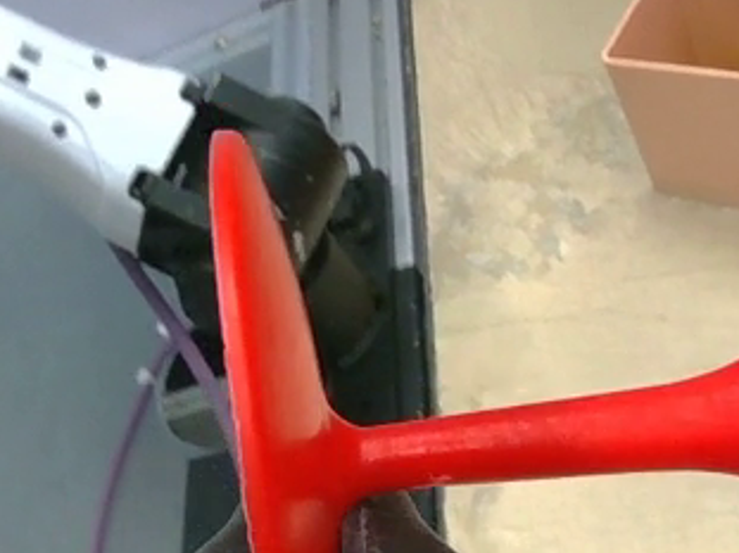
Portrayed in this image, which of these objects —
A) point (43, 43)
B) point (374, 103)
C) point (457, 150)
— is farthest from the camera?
point (374, 103)

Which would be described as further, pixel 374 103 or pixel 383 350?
pixel 374 103

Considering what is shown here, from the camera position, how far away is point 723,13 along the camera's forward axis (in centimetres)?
45.3

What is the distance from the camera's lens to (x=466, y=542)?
43.2 cm

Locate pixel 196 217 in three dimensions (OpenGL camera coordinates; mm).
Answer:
(-66, 22, -392)

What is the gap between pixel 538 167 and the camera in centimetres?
53.5

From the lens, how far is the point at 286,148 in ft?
1.360

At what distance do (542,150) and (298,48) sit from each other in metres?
0.213

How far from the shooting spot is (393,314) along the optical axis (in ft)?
1.690

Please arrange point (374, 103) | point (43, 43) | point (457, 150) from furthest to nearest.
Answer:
point (374, 103), point (457, 150), point (43, 43)

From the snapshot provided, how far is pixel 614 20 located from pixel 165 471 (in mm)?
338

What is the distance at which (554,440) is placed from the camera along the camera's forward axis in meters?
0.111

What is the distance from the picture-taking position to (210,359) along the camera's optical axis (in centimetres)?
48.9

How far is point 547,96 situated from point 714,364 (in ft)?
0.634

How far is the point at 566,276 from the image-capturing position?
1.601 ft

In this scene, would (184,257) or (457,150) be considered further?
(457,150)

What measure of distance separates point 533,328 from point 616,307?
0.039 m

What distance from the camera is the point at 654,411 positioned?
0.112 m

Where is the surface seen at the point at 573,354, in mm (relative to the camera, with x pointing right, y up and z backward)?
(90, -35, -462)

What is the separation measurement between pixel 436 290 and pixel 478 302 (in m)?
0.026

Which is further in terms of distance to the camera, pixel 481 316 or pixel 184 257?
pixel 481 316

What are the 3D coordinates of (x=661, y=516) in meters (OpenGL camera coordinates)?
(0.114, -0.094, -0.401)

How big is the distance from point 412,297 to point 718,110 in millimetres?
173
